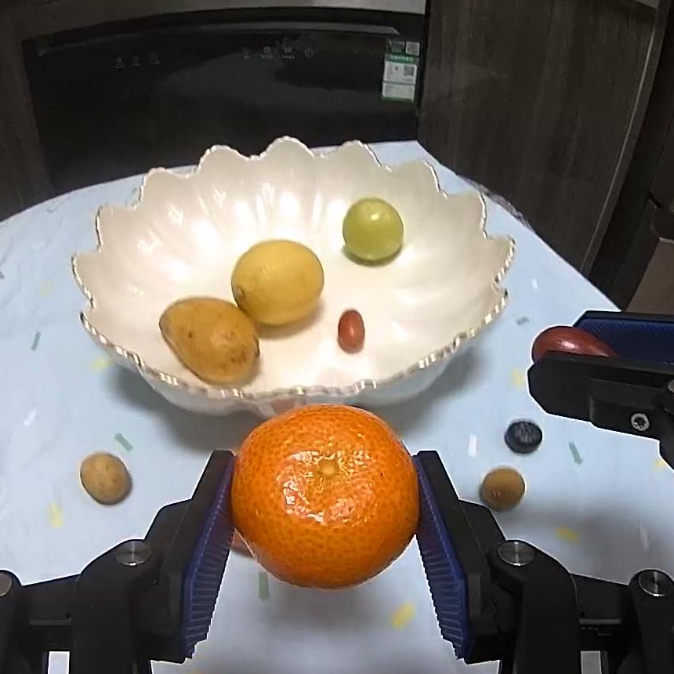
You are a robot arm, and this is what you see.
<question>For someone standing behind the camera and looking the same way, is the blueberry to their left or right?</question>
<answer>Right.</answer>
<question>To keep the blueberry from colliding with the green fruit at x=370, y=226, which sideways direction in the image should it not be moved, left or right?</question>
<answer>Left.</answer>
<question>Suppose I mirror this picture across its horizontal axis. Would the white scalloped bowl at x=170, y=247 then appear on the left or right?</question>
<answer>Left.</answer>
